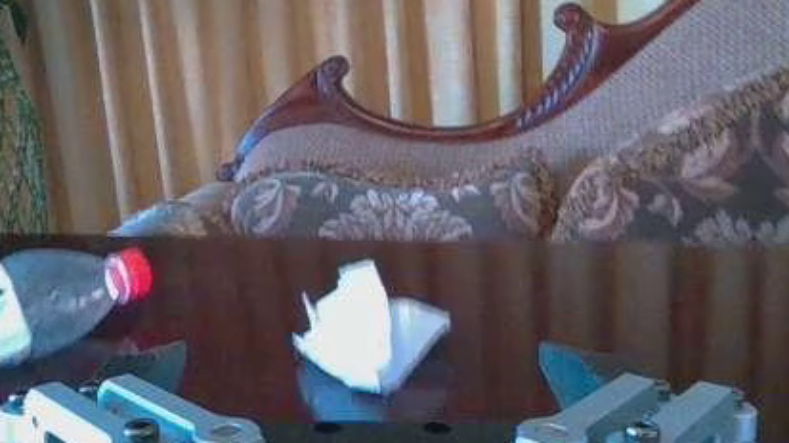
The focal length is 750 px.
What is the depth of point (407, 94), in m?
2.363
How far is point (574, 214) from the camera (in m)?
1.452
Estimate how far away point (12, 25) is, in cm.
229.2
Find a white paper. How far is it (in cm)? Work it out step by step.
Position in the image: (367, 337)
Opposite edges: (320, 297), (416, 363)
Apparent size = sqrt((416 - 320)^2 + (363 - 297)^2) = 116 px
Physical size ≈ 6.2 cm
Depth = focal length * physical size / apparent size = 750 * 6.2 / 116 = 40.1 cm
